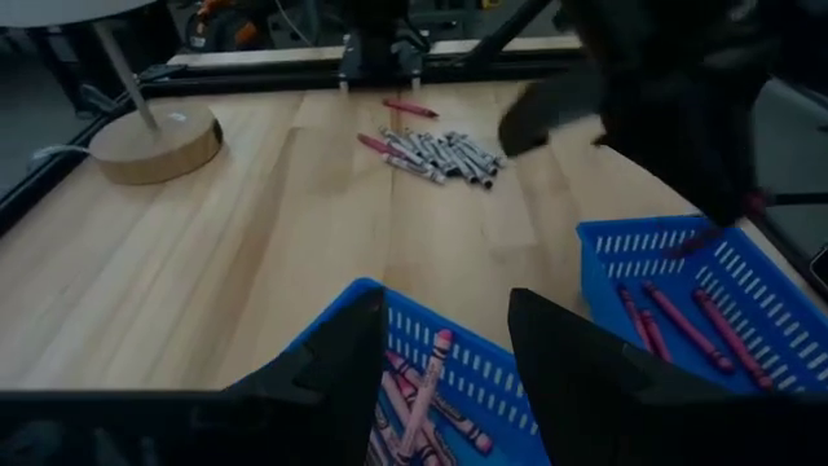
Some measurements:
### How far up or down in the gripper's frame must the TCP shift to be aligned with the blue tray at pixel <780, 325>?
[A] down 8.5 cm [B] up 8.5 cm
A

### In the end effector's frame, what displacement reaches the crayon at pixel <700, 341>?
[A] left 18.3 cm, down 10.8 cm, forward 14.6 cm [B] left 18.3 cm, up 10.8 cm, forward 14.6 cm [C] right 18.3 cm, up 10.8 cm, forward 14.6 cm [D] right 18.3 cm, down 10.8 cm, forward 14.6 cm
D

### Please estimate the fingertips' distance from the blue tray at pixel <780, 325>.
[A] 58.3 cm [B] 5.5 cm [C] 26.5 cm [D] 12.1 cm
C

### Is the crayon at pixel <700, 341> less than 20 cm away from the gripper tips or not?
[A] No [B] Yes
A

